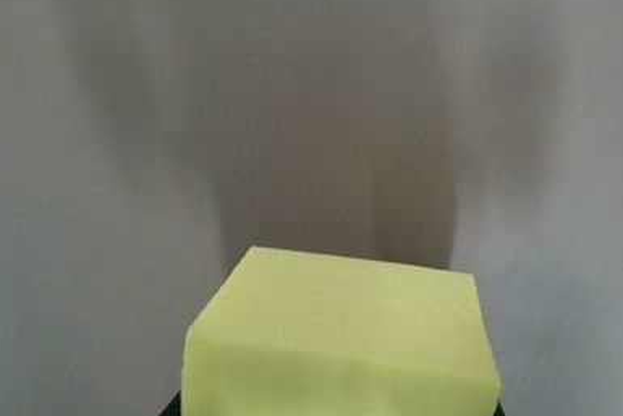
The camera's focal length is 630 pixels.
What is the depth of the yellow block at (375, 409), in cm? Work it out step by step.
Real size ≈ 5.9 cm
Opposite edges: (183, 401), (491, 415)
Apparent size = √((491 - 183)² + (415 - 401)²) = 308 px
Depth = focal length · real size / apparent size = 630 · 5.9 / 308 = 12.1 cm
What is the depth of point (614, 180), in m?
0.187
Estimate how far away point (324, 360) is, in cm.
11.7
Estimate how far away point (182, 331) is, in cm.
21.4
